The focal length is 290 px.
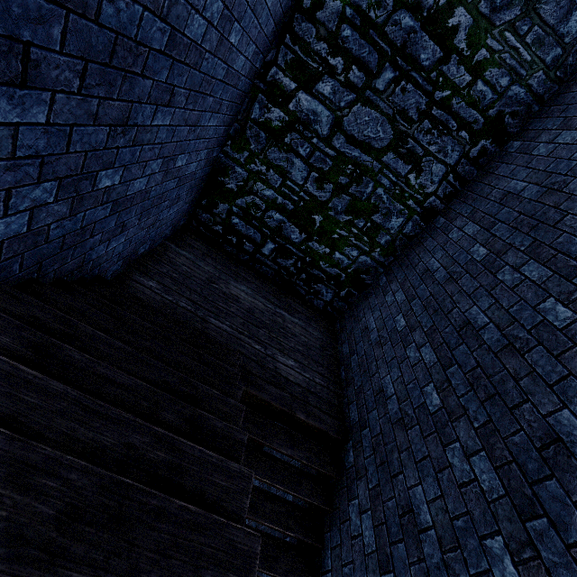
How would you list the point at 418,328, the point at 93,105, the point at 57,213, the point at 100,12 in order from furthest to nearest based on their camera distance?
the point at 418,328, the point at 57,213, the point at 93,105, the point at 100,12

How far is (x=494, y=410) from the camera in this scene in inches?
106

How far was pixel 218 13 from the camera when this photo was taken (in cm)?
256

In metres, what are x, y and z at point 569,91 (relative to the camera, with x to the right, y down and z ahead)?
(4.07, -2.86, 4.18)

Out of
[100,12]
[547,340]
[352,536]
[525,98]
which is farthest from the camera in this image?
[525,98]

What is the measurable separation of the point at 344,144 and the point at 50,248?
4569 mm

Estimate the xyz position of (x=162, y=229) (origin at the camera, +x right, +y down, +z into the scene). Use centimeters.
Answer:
(-209, -98, 479)

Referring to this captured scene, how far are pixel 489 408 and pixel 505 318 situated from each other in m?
0.99

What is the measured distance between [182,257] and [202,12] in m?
3.55

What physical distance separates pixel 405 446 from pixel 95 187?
4067mm

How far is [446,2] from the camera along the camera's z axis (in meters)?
4.08

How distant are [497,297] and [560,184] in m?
1.58

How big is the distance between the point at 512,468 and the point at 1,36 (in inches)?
160

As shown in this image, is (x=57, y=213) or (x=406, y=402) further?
(x=406, y=402)

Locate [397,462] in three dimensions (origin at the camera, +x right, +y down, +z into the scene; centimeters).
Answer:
(124, 200, 330)

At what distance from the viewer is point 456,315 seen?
3734mm

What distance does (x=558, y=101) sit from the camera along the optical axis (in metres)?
4.27

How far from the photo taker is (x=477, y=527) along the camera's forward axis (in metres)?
2.33

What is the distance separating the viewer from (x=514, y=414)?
254 cm

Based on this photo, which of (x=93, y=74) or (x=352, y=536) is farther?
(x=352, y=536)

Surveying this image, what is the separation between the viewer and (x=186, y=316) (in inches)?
165

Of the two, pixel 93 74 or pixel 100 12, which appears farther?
pixel 93 74

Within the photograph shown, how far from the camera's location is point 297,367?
482cm
